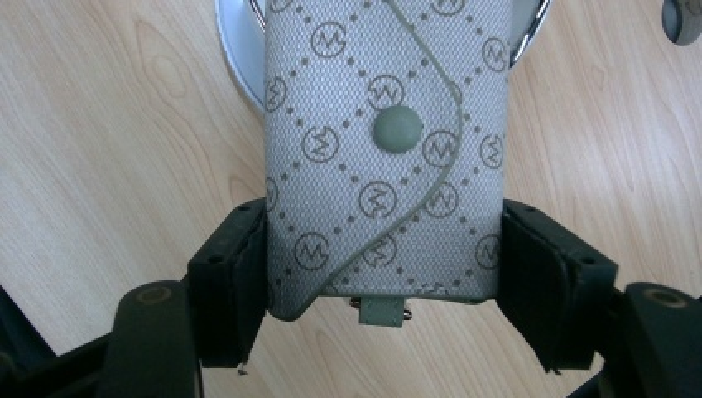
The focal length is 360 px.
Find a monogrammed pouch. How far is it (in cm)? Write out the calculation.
Pixel: (384, 150)
Endpoints: (267, 160), (502, 160)
Span in pixels = 502 - 267 = 235 px
Actual span ~ 5.4 cm
Distance = focal length * actual span / span in pixels = 360 * 5.4 / 235 = 8.3 cm
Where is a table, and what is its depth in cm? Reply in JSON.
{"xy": [101, 125], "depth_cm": 19.7}
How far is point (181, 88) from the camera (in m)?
0.205
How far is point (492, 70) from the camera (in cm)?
8.0
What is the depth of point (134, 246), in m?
0.208
